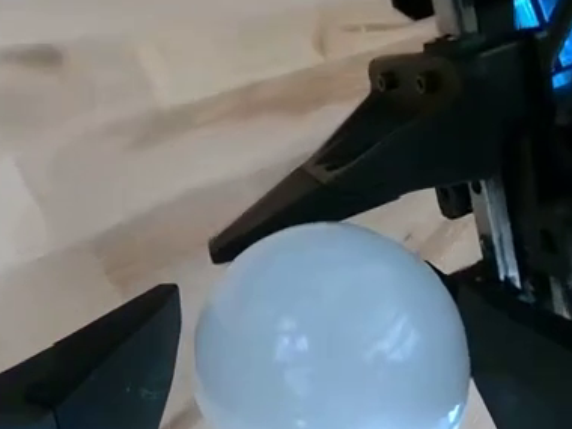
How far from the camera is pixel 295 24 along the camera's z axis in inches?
13.79

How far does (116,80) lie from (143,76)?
16 millimetres

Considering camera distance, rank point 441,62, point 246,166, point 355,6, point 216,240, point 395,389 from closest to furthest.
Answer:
point 395,389 → point 441,62 → point 216,240 → point 246,166 → point 355,6

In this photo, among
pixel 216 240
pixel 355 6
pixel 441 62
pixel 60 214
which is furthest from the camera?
pixel 355 6

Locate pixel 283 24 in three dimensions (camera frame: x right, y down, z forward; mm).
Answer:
(-2, -132, 341)

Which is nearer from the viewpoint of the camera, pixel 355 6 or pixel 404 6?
pixel 404 6

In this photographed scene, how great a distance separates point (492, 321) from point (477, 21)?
0.07 meters

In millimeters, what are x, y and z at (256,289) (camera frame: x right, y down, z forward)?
(-6, 15, 96)

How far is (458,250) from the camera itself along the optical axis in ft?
1.36

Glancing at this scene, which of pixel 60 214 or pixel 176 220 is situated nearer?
pixel 60 214

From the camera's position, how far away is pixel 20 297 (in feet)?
0.61

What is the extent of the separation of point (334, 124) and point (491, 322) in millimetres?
271

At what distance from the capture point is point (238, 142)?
28.4 centimetres

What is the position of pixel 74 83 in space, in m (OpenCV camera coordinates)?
(-0.099, -0.061, 0.225)

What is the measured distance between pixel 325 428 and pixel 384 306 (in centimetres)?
2.5

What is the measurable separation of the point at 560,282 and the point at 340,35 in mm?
297

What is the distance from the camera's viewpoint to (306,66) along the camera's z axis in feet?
1.13

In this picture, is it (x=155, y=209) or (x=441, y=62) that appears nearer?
(x=441, y=62)

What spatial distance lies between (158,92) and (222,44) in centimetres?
6.3

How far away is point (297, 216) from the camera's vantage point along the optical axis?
13.1 cm

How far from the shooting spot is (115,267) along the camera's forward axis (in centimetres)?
21.4

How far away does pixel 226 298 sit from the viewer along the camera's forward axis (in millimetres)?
99

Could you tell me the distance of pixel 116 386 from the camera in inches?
2.89
